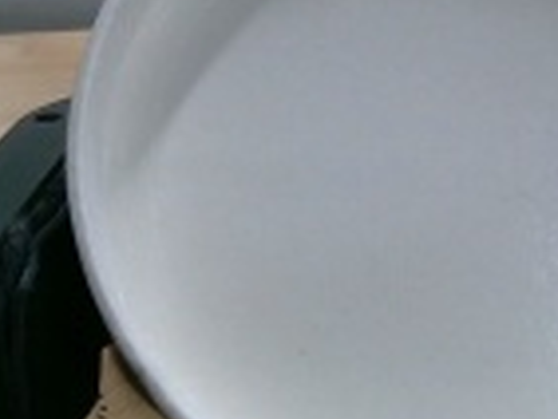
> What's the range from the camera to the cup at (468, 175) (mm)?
85
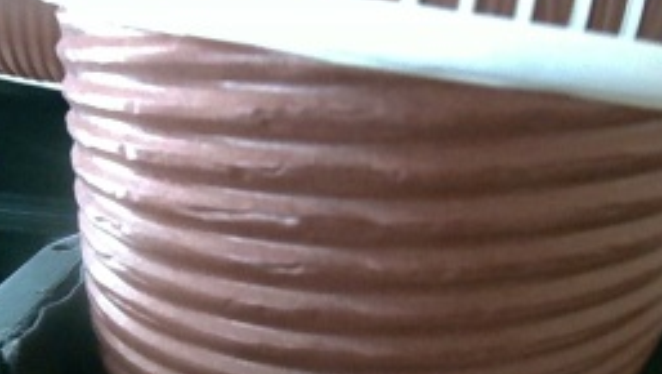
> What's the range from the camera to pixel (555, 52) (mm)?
43
